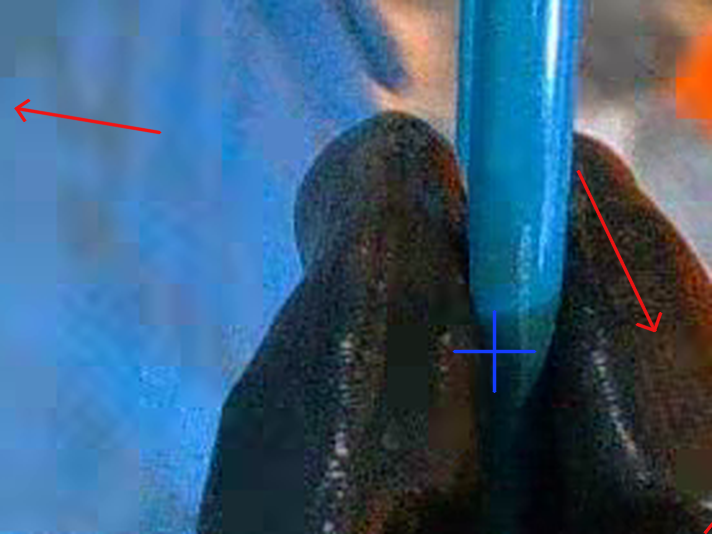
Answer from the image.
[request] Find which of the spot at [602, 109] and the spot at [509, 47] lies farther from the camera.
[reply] the spot at [602, 109]
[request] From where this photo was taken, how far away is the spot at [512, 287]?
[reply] 7.0cm
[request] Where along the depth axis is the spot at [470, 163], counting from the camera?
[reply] 6.9cm
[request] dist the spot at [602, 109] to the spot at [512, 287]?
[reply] 79.6cm
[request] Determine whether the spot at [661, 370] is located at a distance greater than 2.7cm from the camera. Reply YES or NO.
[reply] YES
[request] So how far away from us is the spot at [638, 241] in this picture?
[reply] 7.5cm
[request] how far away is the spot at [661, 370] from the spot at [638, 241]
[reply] 1.3cm
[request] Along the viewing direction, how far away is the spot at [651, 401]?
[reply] 6.3cm
